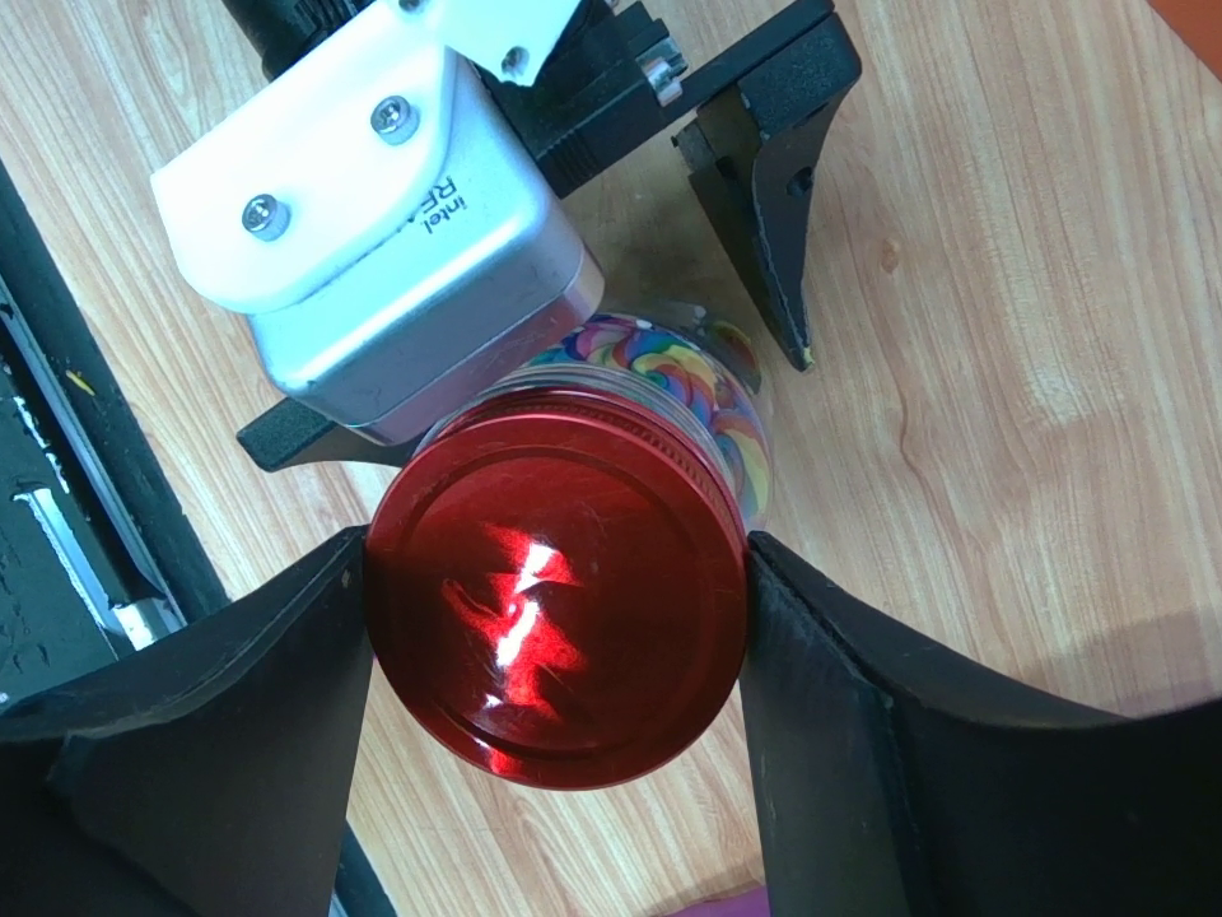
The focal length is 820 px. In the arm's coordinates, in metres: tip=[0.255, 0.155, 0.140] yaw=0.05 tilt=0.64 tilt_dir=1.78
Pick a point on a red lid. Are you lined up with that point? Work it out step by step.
Red lid: pixel (556, 571)
Where the gripper would land if it went straight down: (546, 550)
Offset right in the image ≈ 0.005 m
Offset up in the image ≈ 0.006 m, ignoring height (the point only appears below the landing spot because of the viewpoint)
Image right, in the arm's axes = (cos(yaw), sin(yaw)) = (cos(0.05), sin(0.05)) = (0.999, 0.050)
Image up, in the arm's axes = (-sin(yaw), cos(yaw)) = (-0.050, 0.999)
Move = offset right × image right + offset up × image up = 0.005 × (0.999, 0.050) + 0.006 × (-0.050, 0.999) = (0.005, 0.006) m
New position = tip + move = (0.255, 0.155) + (0.005, 0.006) = (0.260, 0.161) m
Distance to move = √(0.005² + 0.006²) = 0.008 m
Lined up (within 0.02 m)? 0.008 < 0.02, so yes
